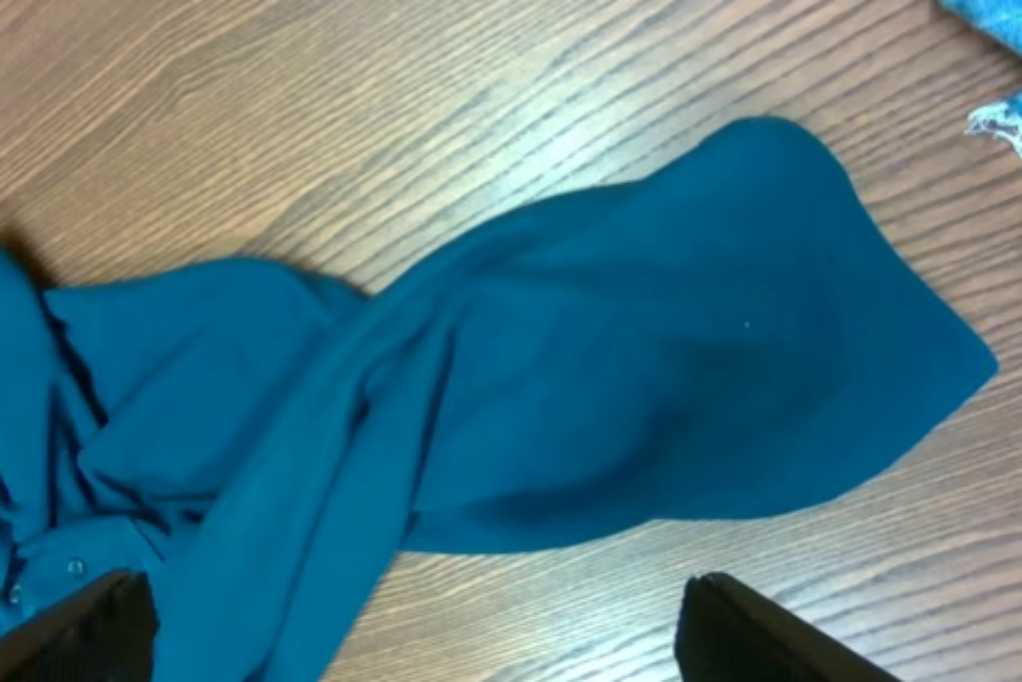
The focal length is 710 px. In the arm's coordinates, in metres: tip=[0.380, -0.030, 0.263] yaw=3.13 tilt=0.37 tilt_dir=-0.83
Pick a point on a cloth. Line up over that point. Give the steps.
Cloth: pixel (669, 352)
Where the gripper would land: (554, 343)
Error right in the image ~ 0.052 m
Error up in the image ~ -0.002 m
Image right, in the arm's axes = (cos(yaw), sin(yaw)) = (cos(3.13), sin(3.13)) = (-1.000, 0.012)
Image up, in the arm's axes = (-sin(yaw), cos(yaw)) = (-0.012, -1.000)
Move = error right * image right + error up * image up = 0.052 * (-1.000, 0.012) + (-0.002) * (-0.012, -1.000) = (-0.052, 0.003) m
Target = tip + move = (0.380, -0.030) + (-0.052, 0.003) = (0.328, -0.027) m
Distance to move = sqrt((-0.052)**2 + 0.003**2) = 0.052 m
Lined up before the move (within 0.02 m)? 0.052 >= 0.02, so no
